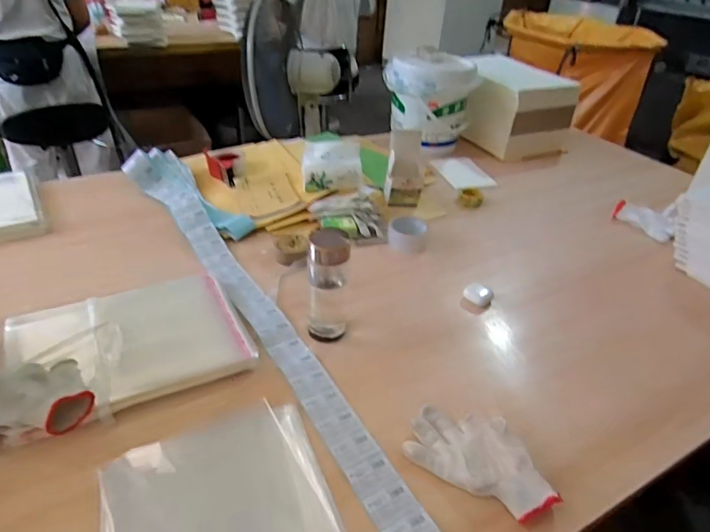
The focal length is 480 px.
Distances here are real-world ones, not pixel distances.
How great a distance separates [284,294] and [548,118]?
3.338 feet

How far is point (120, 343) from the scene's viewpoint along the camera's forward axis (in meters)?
0.722

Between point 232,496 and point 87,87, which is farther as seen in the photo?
point 87,87

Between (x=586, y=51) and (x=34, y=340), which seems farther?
(x=586, y=51)

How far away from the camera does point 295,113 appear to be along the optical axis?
5.149 ft

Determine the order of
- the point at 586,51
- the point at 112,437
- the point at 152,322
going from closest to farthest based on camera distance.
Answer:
the point at 112,437 → the point at 152,322 → the point at 586,51

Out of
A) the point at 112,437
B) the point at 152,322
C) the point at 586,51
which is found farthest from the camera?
the point at 586,51

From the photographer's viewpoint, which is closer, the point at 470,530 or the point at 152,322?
the point at 470,530

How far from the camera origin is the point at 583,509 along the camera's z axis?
58.0 centimetres

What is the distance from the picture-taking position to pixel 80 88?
2.032 meters

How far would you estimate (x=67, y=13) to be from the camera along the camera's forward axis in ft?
6.340

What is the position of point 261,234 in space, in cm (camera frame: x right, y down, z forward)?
(-20.7, -7.0, 105.1)

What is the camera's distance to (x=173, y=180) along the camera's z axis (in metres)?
1.168

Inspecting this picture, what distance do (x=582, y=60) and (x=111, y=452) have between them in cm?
243.3

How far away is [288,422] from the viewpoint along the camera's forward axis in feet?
2.128

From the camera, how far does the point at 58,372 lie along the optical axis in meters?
0.651

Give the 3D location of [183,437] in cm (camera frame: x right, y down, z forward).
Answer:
(-22.5, 22.5, 62.6)

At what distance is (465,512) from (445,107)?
1128 millimetres

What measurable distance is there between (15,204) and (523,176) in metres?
1.291

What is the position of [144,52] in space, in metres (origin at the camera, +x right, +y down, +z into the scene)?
(-1.093, -1.106, 2.471)

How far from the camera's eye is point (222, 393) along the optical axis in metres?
0.679

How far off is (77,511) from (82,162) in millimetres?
1858

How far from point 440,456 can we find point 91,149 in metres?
2.059
